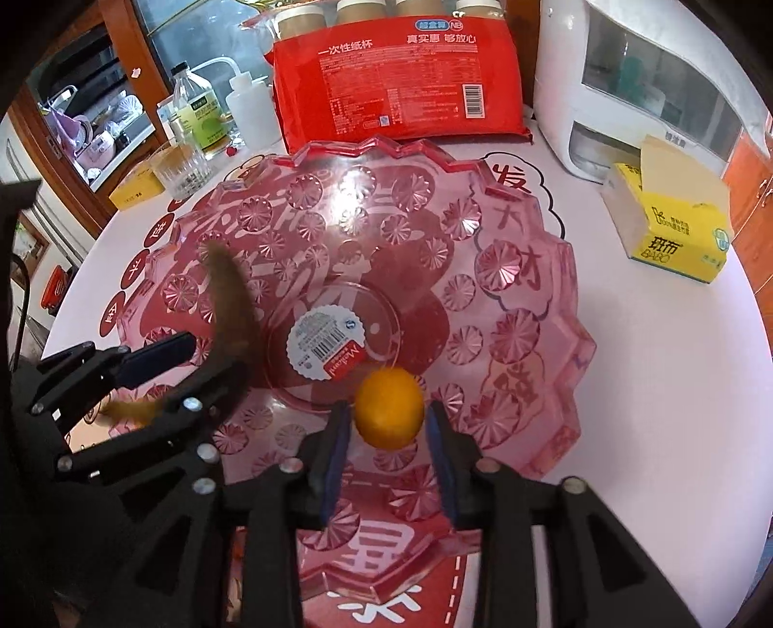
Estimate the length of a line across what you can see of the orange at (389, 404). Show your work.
True size: about 3.3 cm
Opposite edges: (389, 366), (389, 450)
Apparent size = 450 - 366 = 84 px
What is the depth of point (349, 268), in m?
0.22
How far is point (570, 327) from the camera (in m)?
0.11
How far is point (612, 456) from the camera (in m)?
0.13
